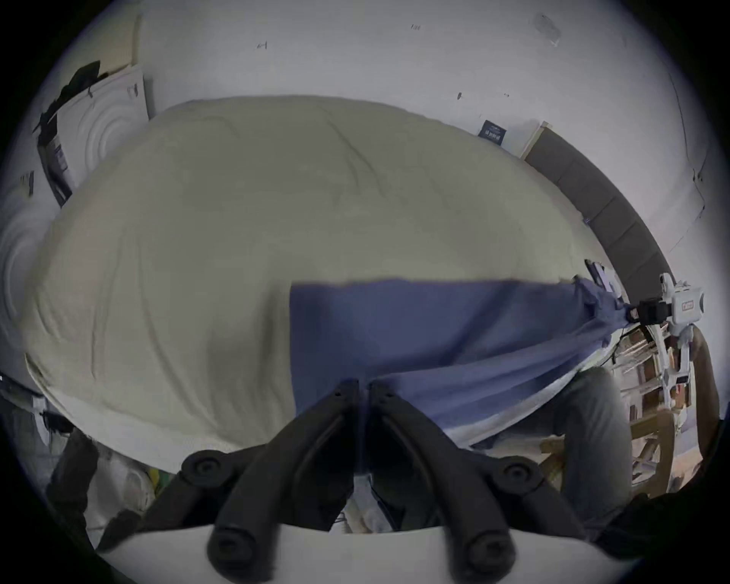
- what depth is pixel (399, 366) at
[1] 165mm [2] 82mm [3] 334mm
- 1
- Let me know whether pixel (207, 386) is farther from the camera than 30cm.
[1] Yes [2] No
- 2
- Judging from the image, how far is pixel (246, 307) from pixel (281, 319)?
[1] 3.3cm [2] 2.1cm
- 1
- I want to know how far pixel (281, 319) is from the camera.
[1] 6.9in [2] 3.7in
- 1
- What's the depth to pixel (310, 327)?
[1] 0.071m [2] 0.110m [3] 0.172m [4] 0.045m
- 3
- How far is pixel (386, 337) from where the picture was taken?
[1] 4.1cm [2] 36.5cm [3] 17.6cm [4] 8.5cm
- 3
